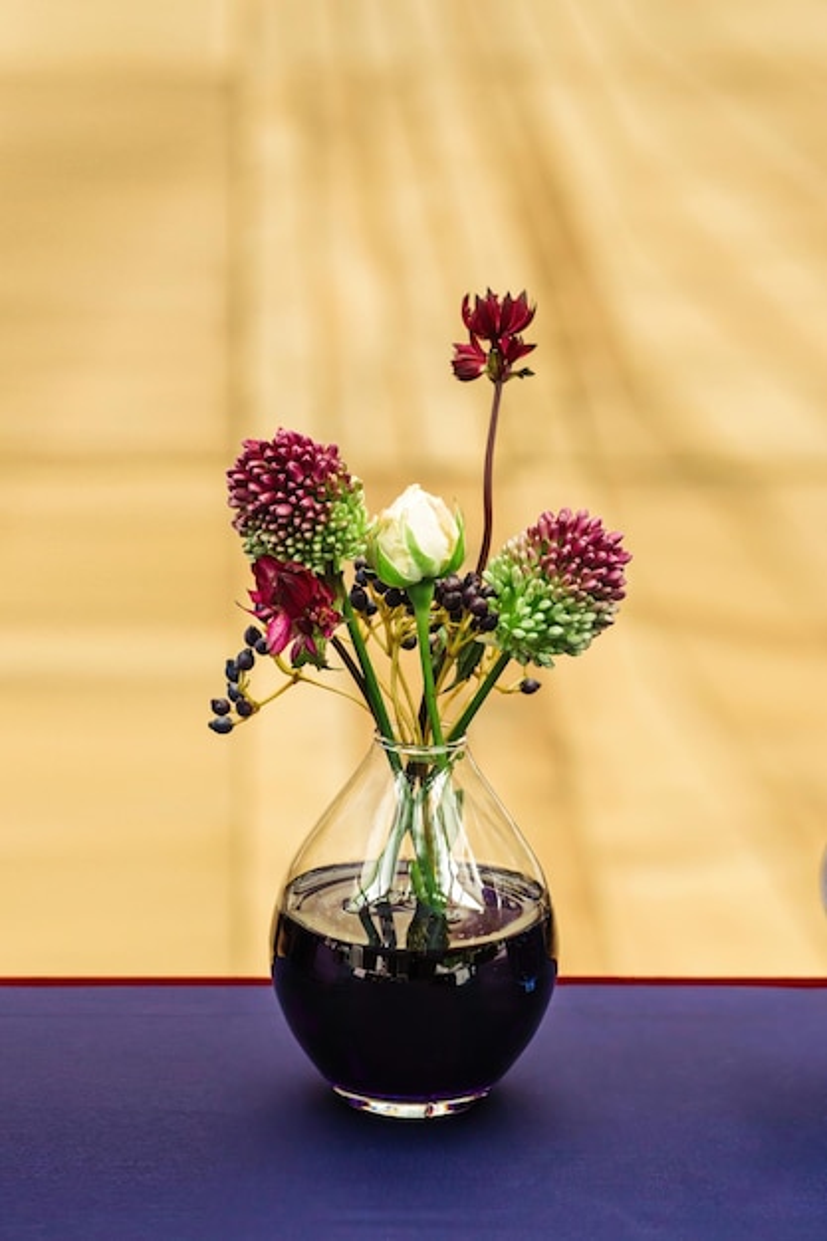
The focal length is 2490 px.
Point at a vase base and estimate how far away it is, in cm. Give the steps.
Position in the image: (409, 1105)
Opposite edges: (340, 1097), (484, 1097)
Size in pixels = 484 - 340 = 144 px
Actual size ~ 4.2 cm
Distance from the camera = focal length * actual size / size in pixels = 2490 * 4.2 / 144 = 72.6 cm
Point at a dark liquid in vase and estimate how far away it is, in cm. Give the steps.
Position in the image: (413, 992)
Opposite edges: (276, 990), (552, 990)
Size in pixels = 552 - 276 = 276 px
Actual size ~ 7.9 cm
Distance from the camera = focal length * actual size / size in pixels = 2490 * 7.9 / 276 = 71.3 cm
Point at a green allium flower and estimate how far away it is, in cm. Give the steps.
Position in the image: (556, 587)
Opposite edges: (512, 657), (599, 520)
Size in pixels = sqrt((599 - 512)**2 + (657 - 520)**2) = 162 px
Actual size ~ 4.6 cm
Distance from the camera = focal length * actual size / size in pixels = 2490 * 4.6 / 162 = 70.7 cm
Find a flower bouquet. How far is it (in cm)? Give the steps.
Position in the image: (425, 712)
Opposite edges: (407, 1111), (467, 302)
Size in pixels = sqrt((467 - 407)**2 + (1111 - 302)**2) = 811 px
Actual size ~ 23.2 cm
Distance from the camera = focal length * actual size / size in pixels = 2490 * 23.2 / 811 = 71.2 cm
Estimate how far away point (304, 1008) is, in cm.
71.9
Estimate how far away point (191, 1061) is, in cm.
77.8
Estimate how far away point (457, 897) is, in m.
0.713
